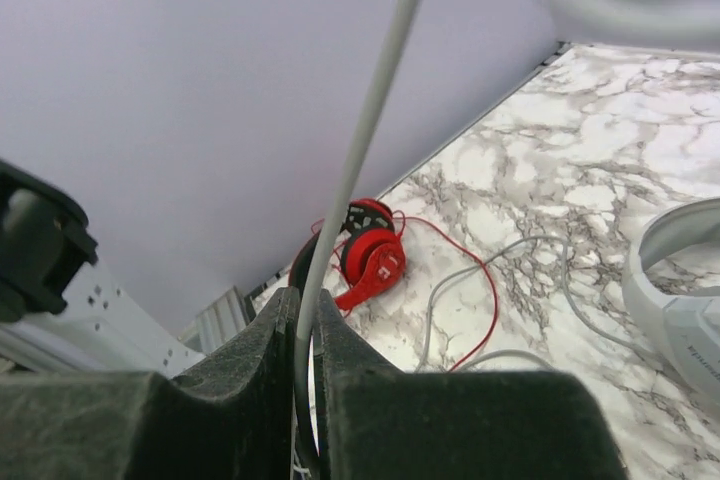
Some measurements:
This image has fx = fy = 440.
Moving straight along its axis, the tool tip reaches the level of the light grey headphones after 7.2 cm.
With the gripper as reference, the red-and-black headset sits to the right.
Laterally, the light grey headphones lie away from the gripper tips by 27.1 cm to the right.
The forward offset of the red-and-black headset from the gripper's fingertips along the gripper's pointing direction is 25.2 cm.
